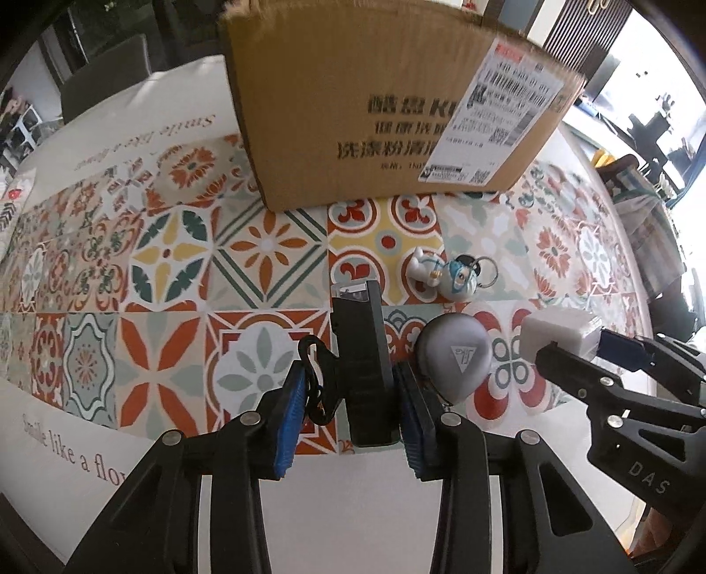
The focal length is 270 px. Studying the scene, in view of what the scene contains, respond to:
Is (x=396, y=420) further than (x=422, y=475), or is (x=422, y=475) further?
(x=396, y=420)

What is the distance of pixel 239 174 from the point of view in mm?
213

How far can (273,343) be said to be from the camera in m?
0.174

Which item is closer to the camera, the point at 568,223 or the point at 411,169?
the point at 411,169

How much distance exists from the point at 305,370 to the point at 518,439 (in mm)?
88

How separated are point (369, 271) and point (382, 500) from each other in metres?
0.165

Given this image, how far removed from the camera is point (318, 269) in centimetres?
19.2

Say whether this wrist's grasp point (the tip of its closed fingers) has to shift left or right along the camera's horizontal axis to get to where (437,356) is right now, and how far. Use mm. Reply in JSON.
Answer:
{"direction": "right", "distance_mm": 52}

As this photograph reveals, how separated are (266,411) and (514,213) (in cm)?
27.2

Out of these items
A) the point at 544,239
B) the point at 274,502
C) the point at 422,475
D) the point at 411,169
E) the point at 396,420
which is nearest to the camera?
the point at 422,475

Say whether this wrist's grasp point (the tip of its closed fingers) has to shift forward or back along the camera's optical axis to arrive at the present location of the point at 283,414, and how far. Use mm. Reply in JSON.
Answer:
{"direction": "back", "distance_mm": 50}

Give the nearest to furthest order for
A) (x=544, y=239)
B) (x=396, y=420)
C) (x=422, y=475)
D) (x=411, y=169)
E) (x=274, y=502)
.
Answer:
(x=422, y=475), (x=396, y=420), (x=274, y=502), (x=411, y=169), (x=544, y=239)

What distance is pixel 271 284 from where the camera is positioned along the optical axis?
186 millimetres

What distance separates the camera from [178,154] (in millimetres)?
219

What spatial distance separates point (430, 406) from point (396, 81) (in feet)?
0.489

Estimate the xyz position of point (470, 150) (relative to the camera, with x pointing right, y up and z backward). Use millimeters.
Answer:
(88, 110, -163)

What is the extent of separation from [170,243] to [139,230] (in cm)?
4.8

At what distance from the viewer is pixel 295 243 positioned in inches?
7.73

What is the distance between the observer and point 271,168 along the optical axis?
0.149 metres

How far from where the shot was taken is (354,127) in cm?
13.2

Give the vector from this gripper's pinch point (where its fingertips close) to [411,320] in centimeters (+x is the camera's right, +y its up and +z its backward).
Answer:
(4.3, 2.1, -5.6)

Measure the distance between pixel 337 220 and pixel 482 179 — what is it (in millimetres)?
133

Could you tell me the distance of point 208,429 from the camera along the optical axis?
0.502 ft

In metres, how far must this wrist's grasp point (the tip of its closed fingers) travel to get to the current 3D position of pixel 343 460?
0.075

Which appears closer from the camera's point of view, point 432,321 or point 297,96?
point 297,96

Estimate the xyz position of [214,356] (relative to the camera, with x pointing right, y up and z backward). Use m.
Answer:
(-0.094, -0.039, -0.168)

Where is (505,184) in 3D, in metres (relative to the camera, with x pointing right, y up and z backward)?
(0.148, 0.111, -0.211)
